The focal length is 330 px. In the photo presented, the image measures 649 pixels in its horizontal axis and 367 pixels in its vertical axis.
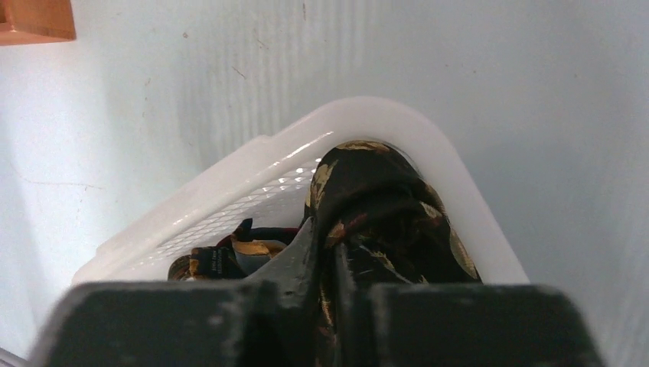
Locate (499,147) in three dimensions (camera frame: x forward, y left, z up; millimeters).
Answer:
(198, -104, 22)

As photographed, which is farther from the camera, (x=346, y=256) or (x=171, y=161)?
(x=171, y=161)

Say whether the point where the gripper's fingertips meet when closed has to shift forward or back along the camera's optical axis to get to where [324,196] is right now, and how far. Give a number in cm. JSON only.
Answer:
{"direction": "back", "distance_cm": 3.1}

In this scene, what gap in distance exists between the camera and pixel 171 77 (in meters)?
0.276

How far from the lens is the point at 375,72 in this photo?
8.45 inches

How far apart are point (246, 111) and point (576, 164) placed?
0.222 m

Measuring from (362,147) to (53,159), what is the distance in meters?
0.397

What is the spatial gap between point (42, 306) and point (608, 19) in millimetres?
654

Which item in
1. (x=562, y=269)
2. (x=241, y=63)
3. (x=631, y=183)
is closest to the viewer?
(x=631, y=183)

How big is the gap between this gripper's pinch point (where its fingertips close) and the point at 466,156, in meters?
0.110

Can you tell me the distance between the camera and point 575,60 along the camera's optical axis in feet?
0.574

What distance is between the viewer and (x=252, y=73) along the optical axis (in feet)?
0.812

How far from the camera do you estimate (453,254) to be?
10.5 cm

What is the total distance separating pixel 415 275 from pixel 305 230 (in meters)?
0.042

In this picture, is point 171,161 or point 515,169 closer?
point 515,169

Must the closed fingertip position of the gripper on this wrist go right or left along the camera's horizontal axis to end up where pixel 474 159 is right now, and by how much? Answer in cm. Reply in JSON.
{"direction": "right", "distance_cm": 9.2}

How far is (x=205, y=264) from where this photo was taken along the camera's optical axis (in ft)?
0.735

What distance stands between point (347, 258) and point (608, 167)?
0.576 feet

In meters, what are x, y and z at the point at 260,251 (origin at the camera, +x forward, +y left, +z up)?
(0.181, 0.037, -0.037)

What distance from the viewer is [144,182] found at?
0.317 meters

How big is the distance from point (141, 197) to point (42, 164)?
153mm

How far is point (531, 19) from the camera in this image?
0.583 ft

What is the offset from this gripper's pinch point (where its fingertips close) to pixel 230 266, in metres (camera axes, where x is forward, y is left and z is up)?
(0.076, 0.066, -0.039)

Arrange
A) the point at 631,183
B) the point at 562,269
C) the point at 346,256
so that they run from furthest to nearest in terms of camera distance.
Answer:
the point at 562,269 > the point at 631,183 > the point at 346,256

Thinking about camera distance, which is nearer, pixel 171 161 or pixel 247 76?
pixel 247 76

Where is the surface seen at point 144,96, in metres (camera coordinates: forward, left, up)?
(0.292, 0.164, 0.078)

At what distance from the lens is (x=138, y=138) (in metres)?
0.306
